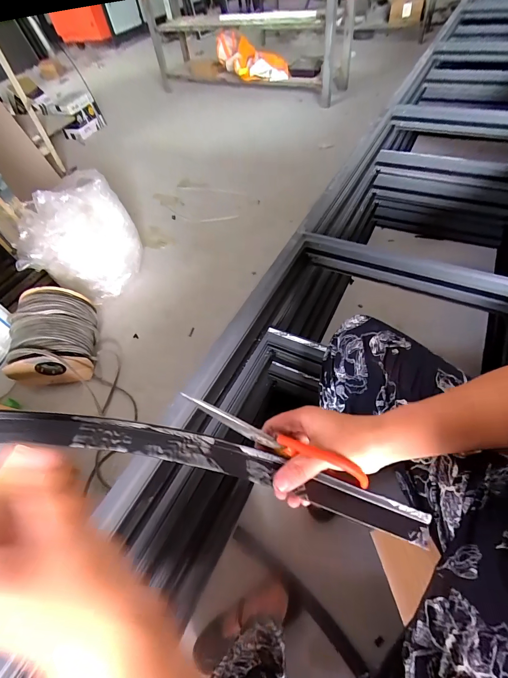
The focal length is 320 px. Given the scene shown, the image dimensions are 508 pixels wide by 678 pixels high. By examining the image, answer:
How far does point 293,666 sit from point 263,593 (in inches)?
5.11

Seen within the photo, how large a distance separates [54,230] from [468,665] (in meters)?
1.422

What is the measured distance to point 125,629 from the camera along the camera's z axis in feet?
0.452

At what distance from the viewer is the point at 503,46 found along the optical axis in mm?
1694

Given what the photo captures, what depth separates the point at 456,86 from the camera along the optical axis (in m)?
1.614

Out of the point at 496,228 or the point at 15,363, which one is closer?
the point at 15,363

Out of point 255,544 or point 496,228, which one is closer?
point 255,544

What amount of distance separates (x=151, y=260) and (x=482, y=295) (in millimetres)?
1276

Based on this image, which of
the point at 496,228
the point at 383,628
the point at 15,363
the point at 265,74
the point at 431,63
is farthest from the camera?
the point at 265,74

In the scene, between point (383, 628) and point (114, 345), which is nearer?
point (383, 628)

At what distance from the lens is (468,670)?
307 mm

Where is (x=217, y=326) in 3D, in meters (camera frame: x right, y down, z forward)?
(-0.148, -0.052, 1.260)

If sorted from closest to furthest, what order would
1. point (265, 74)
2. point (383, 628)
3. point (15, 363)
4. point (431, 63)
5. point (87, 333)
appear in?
point (383, 628)
point (15, 363)
point (87, 333)
point (431, 63)
point (265, 74)

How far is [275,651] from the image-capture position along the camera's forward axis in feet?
1.682

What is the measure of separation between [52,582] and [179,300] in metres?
1.252

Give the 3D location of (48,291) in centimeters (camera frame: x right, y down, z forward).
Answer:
(-70.0, -16.3, 107.6)

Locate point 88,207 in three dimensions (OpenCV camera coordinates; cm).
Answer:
(-62.6, -49.7, 119.1)

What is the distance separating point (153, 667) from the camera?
13.4 cm

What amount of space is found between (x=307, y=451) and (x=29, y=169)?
2.741 meters

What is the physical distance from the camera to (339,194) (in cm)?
107.7

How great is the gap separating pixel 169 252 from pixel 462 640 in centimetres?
152.6

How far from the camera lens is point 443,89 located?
1.599 meters

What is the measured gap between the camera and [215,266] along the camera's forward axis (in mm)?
1380
